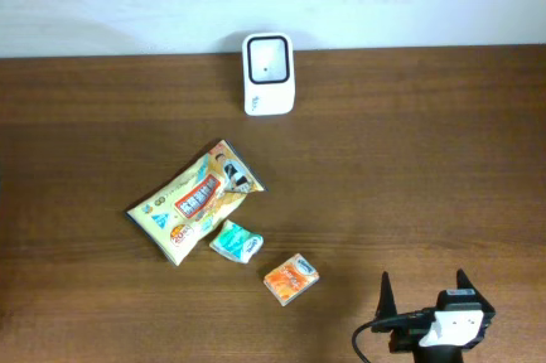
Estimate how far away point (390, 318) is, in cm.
70.8
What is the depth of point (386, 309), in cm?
71.6
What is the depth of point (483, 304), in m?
0.713
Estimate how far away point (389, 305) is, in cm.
72.1
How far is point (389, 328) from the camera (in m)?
0.730
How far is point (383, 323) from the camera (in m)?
0.713
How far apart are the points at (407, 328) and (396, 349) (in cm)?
5.5
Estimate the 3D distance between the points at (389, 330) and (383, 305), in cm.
4.1
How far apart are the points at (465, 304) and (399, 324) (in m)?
0.117
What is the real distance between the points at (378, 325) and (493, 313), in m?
0.138
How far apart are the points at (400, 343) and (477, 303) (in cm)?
10.7
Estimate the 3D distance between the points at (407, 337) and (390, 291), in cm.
6.6
